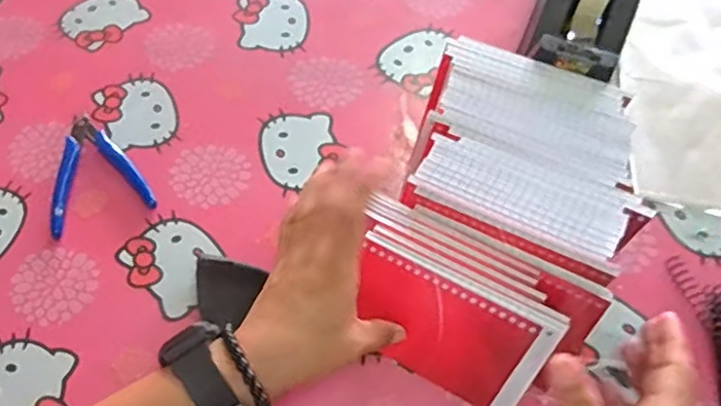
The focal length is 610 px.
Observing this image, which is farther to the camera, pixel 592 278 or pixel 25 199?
pixel 25 199

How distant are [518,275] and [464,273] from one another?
0.035 meters

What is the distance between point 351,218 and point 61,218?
0.245 m

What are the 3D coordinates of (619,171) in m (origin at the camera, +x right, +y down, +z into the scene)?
(0.169, -0.021, 0.444)

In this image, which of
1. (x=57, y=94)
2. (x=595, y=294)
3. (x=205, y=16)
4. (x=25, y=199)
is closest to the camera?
(x=595, y=294)

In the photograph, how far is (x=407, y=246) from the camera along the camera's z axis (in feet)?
1.358

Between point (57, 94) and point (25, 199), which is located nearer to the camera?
point (25, 199)

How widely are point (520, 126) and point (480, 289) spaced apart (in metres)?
0.127

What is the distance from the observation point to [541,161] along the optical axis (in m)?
0.447

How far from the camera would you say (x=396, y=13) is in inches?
24.43

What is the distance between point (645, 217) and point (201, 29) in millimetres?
415

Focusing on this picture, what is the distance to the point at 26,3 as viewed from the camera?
0.586m

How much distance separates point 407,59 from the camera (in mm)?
592

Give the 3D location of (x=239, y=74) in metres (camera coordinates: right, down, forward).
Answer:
(-0.116, -0.120, 0.564)

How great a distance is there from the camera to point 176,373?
13.37 inches

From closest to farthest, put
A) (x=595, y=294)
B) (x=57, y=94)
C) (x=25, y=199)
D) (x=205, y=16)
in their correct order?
(x=595, y=294) → (x=25, y=199) → (x=57, y=94) → (x=205, y=16)

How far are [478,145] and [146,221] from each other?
0.853 ft

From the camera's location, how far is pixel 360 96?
0.566 m

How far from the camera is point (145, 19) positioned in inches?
23.28

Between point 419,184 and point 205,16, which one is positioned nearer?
point 419,184

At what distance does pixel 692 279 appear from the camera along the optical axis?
497 mm

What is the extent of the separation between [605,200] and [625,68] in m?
0.225

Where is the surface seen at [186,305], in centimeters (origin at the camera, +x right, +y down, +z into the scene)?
(-13.1, 7.7, 44.2)
